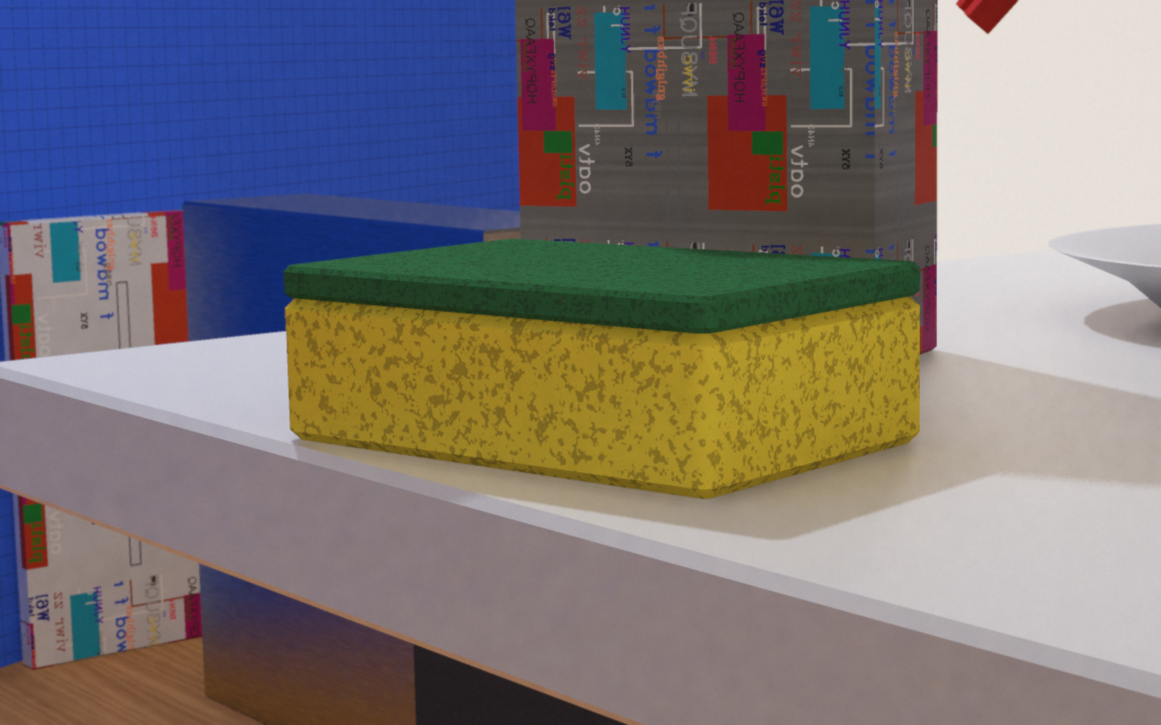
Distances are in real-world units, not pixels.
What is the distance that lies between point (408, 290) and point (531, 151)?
5.40 inches

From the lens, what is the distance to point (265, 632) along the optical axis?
3.21m

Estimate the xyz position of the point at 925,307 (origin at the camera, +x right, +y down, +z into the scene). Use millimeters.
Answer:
(80, -13, 510)

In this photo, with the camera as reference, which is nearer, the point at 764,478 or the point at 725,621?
the point at 725,621

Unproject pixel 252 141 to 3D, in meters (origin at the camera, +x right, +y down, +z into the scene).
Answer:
(-0.602, -0.405, 4.044)

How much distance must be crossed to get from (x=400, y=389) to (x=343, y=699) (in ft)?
8.88

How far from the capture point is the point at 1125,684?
0.26m

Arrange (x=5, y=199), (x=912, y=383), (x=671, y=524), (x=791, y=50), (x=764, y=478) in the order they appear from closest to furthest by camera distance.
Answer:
1. (x=671, y=524)
2. (x=764, y=478)
3. (x=912, y=383)
4. (x=791, y=50)
5. (x=5, y=199)

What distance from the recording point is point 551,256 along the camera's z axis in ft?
1.37

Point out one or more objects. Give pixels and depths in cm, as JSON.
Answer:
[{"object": "sponge", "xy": [608, 360], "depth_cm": 36.2}]

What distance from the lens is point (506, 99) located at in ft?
15.64

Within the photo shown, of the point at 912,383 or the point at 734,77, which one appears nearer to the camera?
the point at 912,383

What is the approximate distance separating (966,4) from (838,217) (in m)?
0.73

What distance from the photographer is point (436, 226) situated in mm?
2741

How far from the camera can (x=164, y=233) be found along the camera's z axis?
3615 mm

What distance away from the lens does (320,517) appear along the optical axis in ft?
1.32

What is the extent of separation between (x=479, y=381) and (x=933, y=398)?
4.42 inches

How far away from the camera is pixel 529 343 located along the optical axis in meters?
0.37
